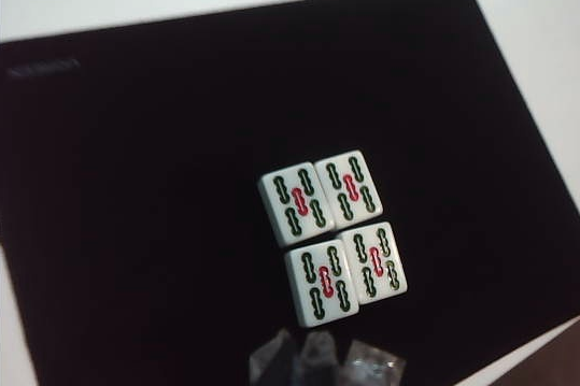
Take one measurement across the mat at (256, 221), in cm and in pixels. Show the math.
Physical size ≈ 37.2 cm
Opposite edges: (5, 258), (560, 177)
Size in the image = √((560 − 5)² + (258 − 177)²) = 561 px
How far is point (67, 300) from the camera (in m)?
0.26
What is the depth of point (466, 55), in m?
0.40
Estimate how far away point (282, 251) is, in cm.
29.9
